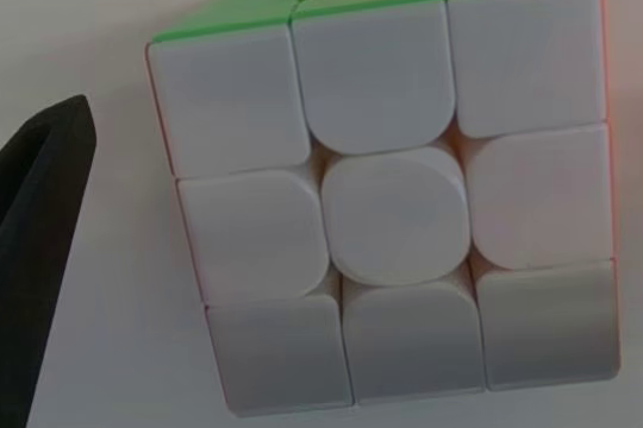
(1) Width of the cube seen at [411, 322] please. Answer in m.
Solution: 0.018 m, roughly.
